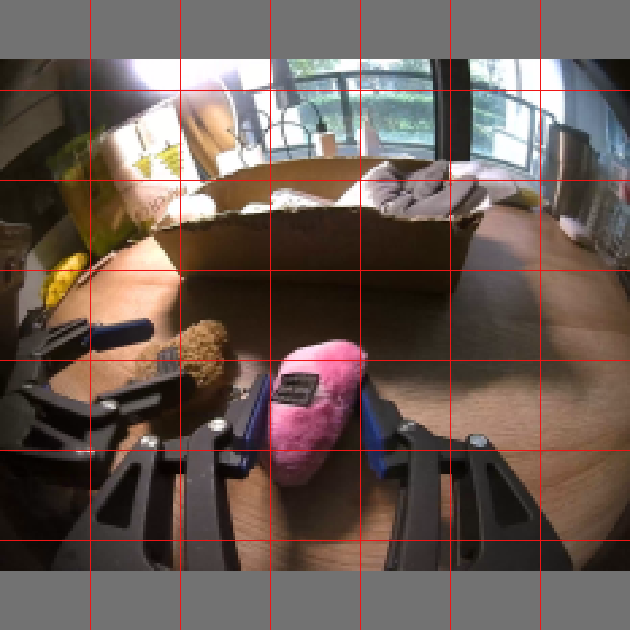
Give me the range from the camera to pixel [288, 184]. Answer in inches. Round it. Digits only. 10
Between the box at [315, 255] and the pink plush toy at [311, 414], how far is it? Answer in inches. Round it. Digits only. 4
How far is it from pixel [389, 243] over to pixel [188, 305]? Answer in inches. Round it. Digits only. 7
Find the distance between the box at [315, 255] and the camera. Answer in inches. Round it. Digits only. 6
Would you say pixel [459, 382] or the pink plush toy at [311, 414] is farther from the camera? pixel [459, 382]
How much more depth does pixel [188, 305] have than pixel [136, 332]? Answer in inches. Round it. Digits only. 2
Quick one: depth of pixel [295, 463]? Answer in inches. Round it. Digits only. 3
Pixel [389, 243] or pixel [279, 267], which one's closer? pixel [389, 243]
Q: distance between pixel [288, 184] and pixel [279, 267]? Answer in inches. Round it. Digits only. 5
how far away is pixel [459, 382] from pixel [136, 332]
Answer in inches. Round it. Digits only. 9
